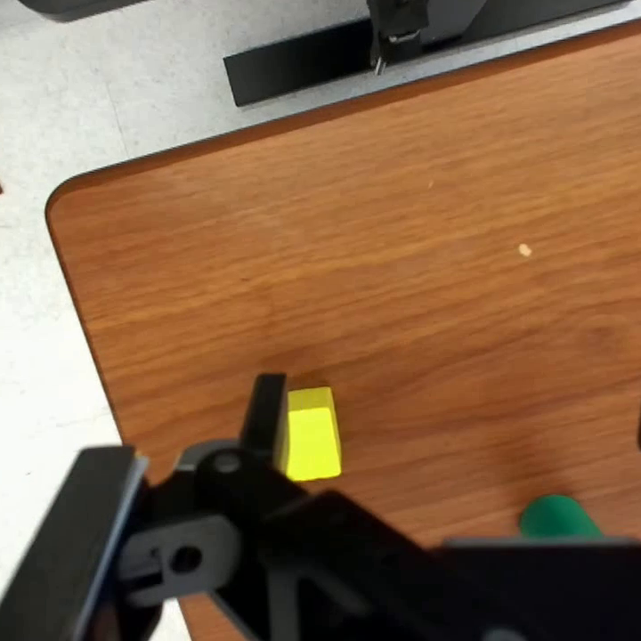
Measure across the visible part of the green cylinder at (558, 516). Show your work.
Physical size ≈ 3.1 cm
Edges: (520, 515), (591, 518)
Apparent size = √((591 − 520)² + (518 − 515)²) = 71 px
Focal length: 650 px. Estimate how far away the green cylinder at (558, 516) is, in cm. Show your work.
Depth = focal length × physical size / apparent size = 650 × 3.1 / 71 = 28.4 cm
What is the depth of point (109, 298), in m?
0.269
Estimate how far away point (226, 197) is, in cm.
26.3
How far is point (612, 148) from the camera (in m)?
0.265
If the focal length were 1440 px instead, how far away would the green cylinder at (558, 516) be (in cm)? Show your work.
Depth = focal length × physical size / apparent size = 1440 × 3.1 / 71 = 62.9 cm
